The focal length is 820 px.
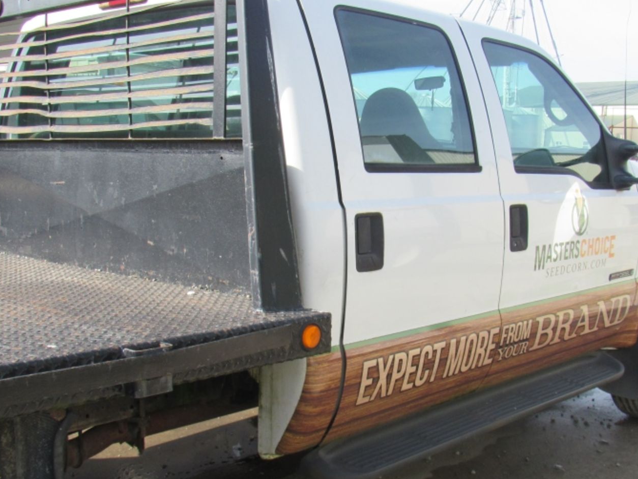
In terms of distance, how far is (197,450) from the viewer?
453 centimetres

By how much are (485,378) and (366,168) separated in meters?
1.27

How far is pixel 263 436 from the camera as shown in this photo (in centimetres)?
292

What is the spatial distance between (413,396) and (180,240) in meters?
1.13

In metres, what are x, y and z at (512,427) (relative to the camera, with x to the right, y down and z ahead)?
(1.19, 1.16, 5.01)

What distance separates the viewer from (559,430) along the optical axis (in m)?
4.96

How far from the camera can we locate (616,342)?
15.0 feet

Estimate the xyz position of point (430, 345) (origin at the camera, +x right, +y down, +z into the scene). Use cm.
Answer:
(44, 42, 325)

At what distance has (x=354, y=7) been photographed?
3142mm

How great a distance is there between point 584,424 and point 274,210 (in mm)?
3320

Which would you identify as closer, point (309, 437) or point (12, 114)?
point (309, 437)

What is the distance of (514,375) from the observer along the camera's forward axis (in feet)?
12.8

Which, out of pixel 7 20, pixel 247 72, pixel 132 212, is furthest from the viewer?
pixel 7 20

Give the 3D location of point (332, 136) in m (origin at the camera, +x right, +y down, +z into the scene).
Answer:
(0.05, -0.35, 2.86)

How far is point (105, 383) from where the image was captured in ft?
6.47

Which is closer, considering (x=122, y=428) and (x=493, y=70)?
(x=122, y=428)

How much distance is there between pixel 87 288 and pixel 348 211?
943 mm

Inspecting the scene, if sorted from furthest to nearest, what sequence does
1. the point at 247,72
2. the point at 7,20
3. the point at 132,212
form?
the point at 7,20 → the point at 132,212 → the point at 247,72

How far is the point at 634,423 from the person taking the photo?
16.6 feet

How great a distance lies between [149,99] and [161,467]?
2013 millimetres

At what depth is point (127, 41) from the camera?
3.13 m

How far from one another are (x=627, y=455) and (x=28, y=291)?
11.1ft
